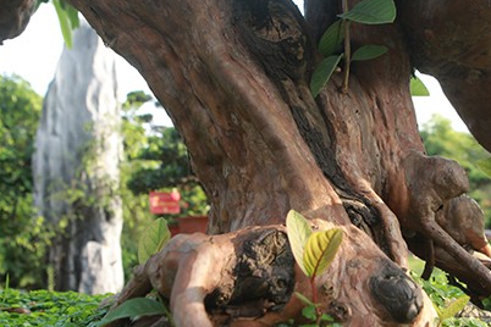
Lengthwise, the knot on trunk located at (397, 293) comes in at around 37mm.
The estimated width of the knot on trunk located at (397, 293) is 25mm.
